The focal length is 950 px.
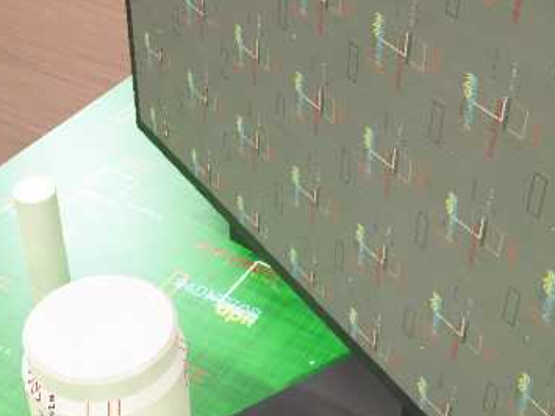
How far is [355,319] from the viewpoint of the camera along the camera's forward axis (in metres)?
0.480

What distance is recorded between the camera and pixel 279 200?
50.9cm

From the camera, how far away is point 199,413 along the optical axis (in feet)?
1.857

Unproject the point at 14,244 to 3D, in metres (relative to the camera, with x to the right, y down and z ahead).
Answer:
(-0.184, 0.026, 0.683)

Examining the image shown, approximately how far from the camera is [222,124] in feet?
1.762

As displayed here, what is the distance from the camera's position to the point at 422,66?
0.364m

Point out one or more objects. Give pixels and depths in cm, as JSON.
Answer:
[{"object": "cylinder", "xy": [41, 235], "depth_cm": 59.3}]

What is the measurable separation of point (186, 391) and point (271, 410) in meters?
0.131

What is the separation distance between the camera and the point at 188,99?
1.858 feet

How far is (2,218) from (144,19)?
0.210m

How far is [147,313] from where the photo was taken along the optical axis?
16.47 inches

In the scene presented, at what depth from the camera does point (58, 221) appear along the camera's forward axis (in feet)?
1.963

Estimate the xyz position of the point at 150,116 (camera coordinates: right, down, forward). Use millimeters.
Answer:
(-83, -60, 628)
